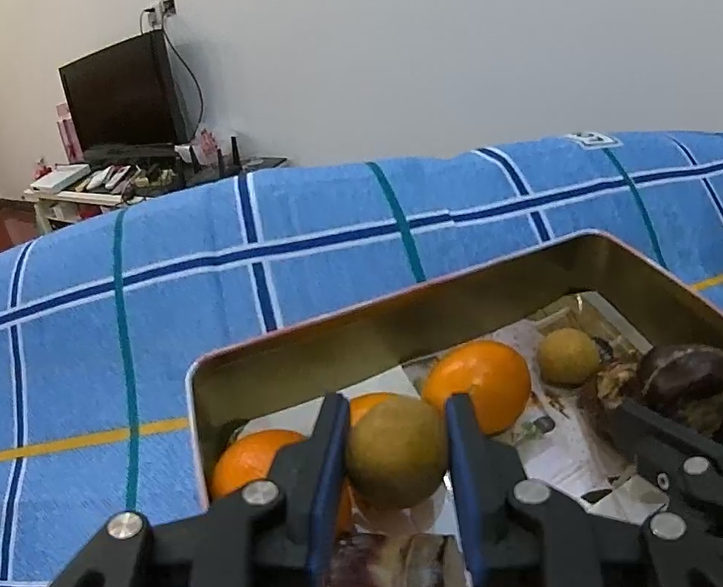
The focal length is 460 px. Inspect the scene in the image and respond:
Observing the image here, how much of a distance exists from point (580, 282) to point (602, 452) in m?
0.10

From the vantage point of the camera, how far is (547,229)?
235 millimetres

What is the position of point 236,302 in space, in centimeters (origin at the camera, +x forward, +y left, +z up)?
(21.8, 6.2, -0.5)

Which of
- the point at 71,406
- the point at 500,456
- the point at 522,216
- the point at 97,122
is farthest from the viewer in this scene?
the point at 97,122

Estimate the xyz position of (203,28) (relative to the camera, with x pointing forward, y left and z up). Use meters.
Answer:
(1.319, 0.570, 0.920)

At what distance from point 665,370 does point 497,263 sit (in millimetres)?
88

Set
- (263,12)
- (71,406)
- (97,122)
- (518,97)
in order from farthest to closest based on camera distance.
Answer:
(97,122) → (263,12) → (518,97) → (71,406)

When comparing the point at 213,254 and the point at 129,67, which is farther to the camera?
the point at 129,67

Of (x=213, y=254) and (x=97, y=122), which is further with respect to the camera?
(x=97, y=122)

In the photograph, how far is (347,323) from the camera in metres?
0.18

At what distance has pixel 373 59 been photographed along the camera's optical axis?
1.15m

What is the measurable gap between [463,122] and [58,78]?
216.4 cm

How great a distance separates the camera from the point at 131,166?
62.66 inches

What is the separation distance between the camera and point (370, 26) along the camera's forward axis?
1.10 metres

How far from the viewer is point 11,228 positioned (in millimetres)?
2803

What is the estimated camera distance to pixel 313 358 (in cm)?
18.1

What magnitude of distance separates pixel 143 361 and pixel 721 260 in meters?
0.36

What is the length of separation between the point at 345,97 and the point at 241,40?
43.6 cm

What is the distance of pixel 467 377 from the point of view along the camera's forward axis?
15.9 centimetres

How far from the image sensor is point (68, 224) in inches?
72.30

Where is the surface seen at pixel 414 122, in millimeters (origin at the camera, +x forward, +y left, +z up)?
(1211, -144, 485)

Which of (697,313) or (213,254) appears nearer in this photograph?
(697,313)

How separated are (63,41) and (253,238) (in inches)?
94.56
